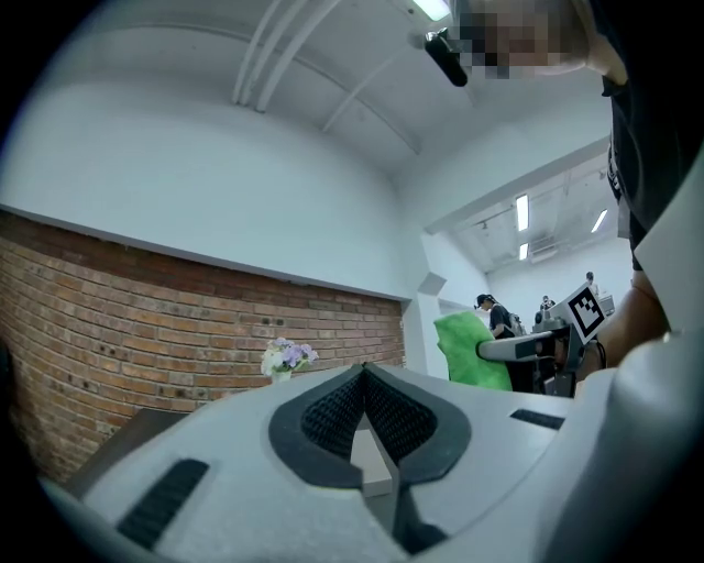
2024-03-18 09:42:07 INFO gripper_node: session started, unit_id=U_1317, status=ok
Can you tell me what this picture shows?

A fisheye view from a gripper shows a room with a brick and white wall, a bunch of pale flowers, a green cloth held by another gripper, and people around.

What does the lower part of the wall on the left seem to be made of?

It seems to be made of reddish-brown bricks.

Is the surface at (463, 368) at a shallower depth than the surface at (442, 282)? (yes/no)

yes

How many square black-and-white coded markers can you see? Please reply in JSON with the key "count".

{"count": 1}

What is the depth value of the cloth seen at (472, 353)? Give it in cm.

19.6

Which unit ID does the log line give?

The log line gives the unit ID as U_1317.

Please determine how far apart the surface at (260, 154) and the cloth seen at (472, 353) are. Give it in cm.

137.6

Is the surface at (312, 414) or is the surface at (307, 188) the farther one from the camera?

surface at (307, 188)

